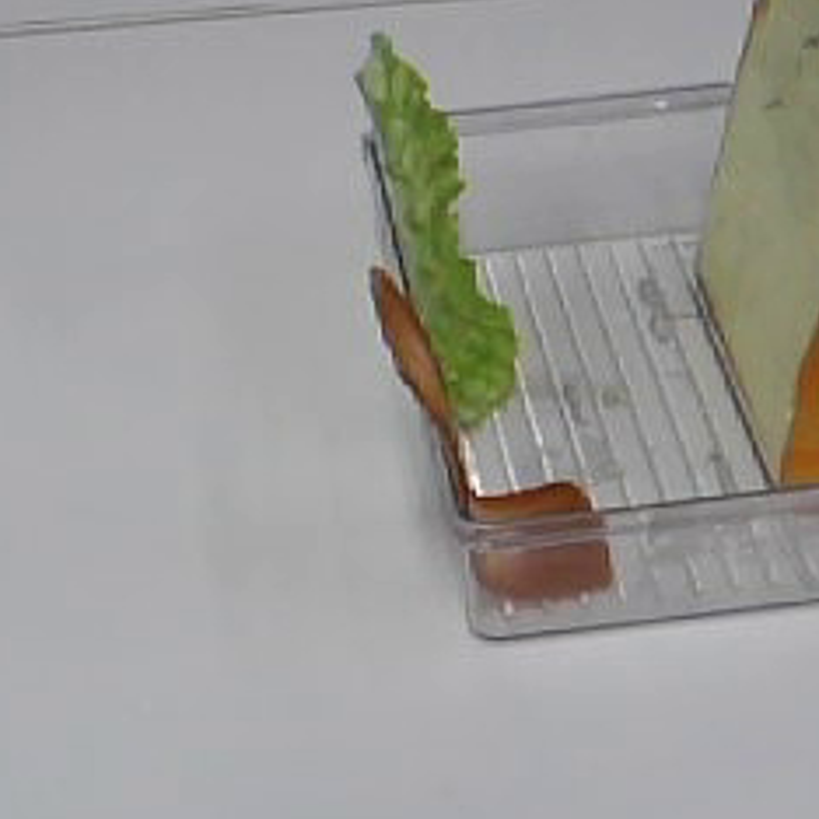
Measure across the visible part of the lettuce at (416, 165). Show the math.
Actual size ≈ 11.3 cm
Edge pixels: (376, 35), (492, 406)
Size in the image = √((492 − 376)² + (406 − 35)²) = 389 px
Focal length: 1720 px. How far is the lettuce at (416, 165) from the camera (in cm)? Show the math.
Depth = focal length × actual size ÷ size in the image = 1720 × 11.3 ÷ 389 = 50.0 cm
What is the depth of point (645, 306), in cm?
57.3
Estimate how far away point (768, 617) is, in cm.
48.3
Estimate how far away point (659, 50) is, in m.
0.673
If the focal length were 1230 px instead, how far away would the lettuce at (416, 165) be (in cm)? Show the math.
Depth = focal length × actual size ÷ size in the image = 1230 × 11.3 ÷ 389 = 35.7 cm
